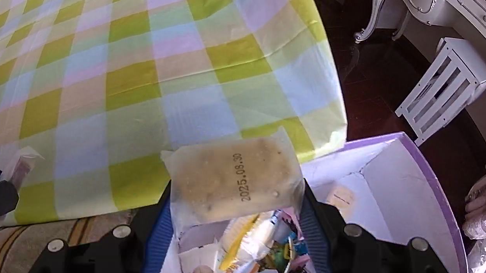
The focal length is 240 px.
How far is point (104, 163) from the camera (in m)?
0.172
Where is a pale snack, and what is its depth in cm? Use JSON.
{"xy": [227, 179], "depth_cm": 10.0}
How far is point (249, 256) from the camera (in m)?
0.201
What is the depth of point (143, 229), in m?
0.076
